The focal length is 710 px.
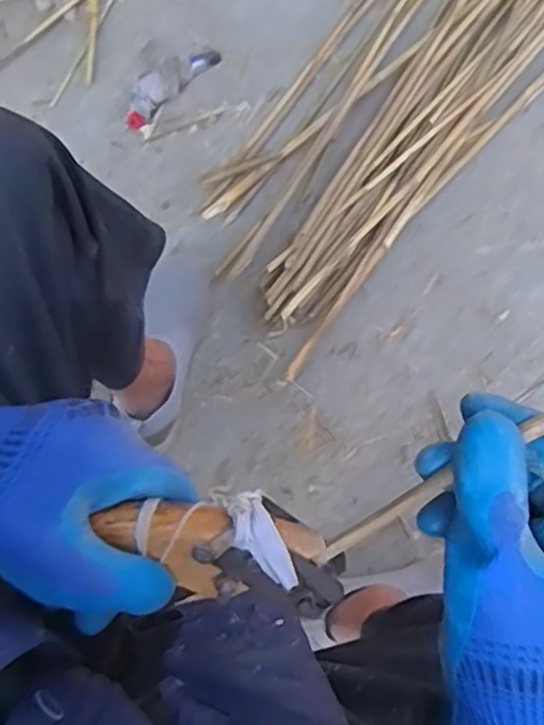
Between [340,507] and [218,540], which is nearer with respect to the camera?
[218,540]

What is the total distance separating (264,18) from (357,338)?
485mm

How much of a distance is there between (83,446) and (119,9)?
35.20 inches

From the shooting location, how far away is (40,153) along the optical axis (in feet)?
1.560

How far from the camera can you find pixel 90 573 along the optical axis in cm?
29.3

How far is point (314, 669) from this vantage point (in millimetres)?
445

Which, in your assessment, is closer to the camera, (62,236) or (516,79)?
(62,236)

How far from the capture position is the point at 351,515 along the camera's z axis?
2.939 ft

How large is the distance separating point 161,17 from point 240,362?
51.1cm

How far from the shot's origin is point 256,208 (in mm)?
953

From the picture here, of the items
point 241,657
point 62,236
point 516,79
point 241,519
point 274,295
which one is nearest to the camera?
point 241,519

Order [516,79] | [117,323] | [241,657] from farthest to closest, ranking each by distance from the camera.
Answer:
[516,79]
[117,323]
[241,657]

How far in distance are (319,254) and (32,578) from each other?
653 mm

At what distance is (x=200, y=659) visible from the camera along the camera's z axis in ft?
1.429

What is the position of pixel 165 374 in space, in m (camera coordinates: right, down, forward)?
(-0.119, 0.013, 0.802)

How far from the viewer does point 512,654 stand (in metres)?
0.263

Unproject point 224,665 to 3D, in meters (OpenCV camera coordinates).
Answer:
(-0.029, 0.181, 0.434)

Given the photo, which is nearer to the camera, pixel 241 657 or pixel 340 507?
pixel 241 657

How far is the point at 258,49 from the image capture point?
0.991 meters

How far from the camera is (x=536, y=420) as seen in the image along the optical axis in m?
0.279

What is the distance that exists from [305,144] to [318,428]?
38.1 cm

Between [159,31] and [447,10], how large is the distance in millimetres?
407

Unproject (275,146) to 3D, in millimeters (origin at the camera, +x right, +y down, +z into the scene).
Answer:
(5, -294, 961)
